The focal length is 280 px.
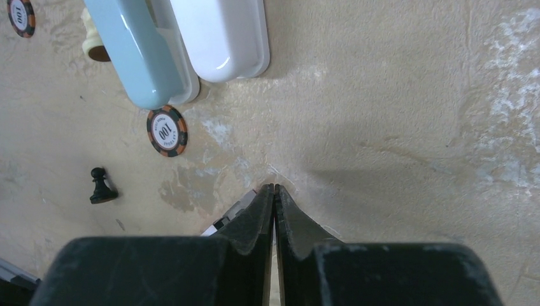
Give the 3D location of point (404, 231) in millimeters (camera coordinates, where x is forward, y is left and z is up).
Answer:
(148, -69, -40)

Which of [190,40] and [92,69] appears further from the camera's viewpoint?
[92,69]

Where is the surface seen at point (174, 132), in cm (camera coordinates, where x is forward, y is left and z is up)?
(20.2, 7.4, 1.8)

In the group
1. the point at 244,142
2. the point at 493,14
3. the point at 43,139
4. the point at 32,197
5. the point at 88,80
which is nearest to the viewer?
the point at 493,14

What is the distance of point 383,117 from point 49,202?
0.390m

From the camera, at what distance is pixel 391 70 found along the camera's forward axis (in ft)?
0.430

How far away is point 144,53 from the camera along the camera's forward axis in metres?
0.147

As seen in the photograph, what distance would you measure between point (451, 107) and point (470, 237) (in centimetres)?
6.5

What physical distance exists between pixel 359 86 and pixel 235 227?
0.094m

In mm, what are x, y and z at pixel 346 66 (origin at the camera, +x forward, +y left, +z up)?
(140, -36, 46)

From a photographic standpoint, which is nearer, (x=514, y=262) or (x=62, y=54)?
(x=514, y=262)

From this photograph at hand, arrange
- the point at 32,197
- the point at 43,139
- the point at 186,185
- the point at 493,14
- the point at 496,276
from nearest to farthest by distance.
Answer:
the point at 493,14, the point at 496,276, the point at 186,185, the point at 43,139, the point at 32,197

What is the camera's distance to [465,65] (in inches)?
4.63

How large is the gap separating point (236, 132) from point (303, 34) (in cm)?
7.3

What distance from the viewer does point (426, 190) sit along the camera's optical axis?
0.137 metres

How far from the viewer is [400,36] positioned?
0.126m

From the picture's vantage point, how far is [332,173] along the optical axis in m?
0.158

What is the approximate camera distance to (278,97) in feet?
0.528

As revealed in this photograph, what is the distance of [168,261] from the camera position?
0.127ft

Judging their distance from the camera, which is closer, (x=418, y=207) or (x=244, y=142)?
(x=418, y=207)

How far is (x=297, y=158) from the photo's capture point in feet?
0.543

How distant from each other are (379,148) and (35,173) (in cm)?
39.1

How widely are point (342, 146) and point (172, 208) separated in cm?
15.3
